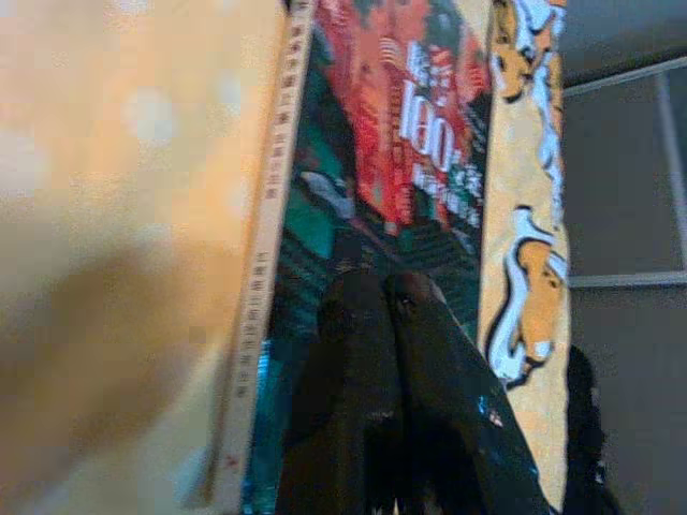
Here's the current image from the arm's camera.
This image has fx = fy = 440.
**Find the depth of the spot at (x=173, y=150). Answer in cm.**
10.8 cm

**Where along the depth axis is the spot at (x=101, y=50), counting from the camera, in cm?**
9.5 cm

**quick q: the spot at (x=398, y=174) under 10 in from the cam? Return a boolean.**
true

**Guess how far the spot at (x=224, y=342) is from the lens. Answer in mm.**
118 mm

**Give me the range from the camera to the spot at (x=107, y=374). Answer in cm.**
9.7 cm

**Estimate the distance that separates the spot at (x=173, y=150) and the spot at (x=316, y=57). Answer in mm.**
56 mm

